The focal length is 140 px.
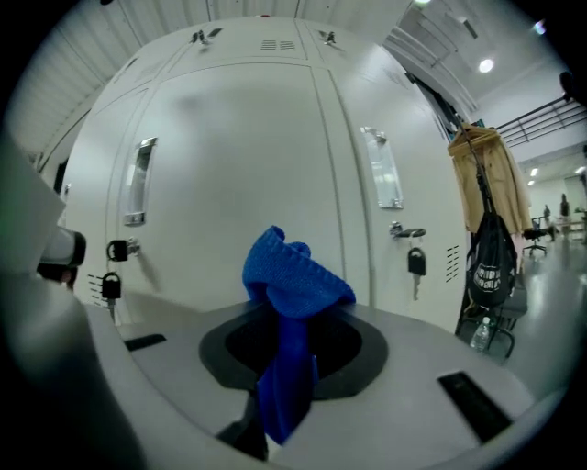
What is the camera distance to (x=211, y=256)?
0.114 metres

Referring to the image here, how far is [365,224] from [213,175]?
0.161 metres

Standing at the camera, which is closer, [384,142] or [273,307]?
[273,307]

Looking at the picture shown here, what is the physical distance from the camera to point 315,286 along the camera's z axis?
74mm

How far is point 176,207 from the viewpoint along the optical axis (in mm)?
110

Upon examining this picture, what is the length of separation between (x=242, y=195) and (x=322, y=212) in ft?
0.251

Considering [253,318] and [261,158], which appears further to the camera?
[261,158]

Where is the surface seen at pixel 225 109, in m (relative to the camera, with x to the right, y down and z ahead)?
(-0.082, -0.143, 0.121)

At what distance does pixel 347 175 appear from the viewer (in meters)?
0.137

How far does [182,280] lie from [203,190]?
0.089 m

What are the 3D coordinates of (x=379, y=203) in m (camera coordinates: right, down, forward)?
(0.091, -0.031, 0.135)

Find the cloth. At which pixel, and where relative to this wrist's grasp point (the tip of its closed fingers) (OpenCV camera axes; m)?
[293,275], offset (0.006, -0.028, -0.032)

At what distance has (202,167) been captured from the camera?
0.115m

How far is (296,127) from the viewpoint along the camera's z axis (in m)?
0.132

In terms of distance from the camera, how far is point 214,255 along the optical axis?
0.375 feet

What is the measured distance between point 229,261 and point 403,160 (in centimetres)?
24.4

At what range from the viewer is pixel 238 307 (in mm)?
78
